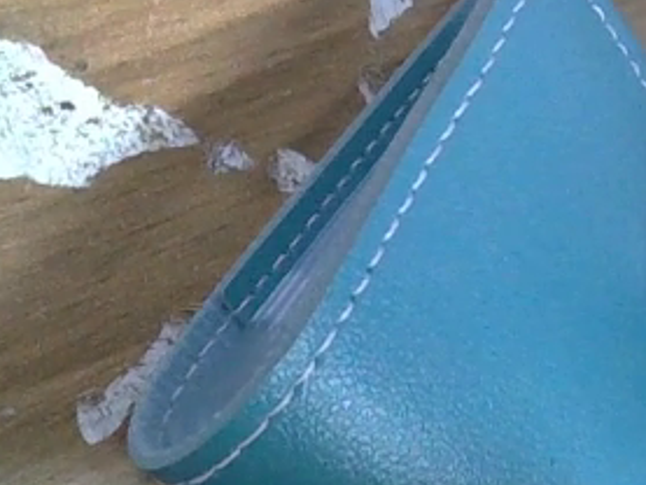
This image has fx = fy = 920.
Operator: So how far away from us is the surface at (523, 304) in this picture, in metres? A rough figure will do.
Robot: 0.09 metres, roughly.
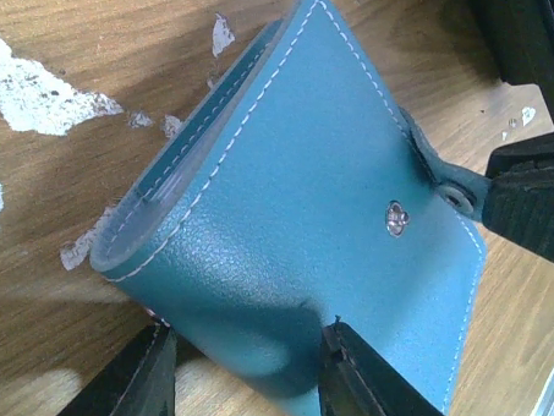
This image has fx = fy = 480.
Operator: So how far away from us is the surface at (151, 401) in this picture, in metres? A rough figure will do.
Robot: 0.08 metres, roughly.
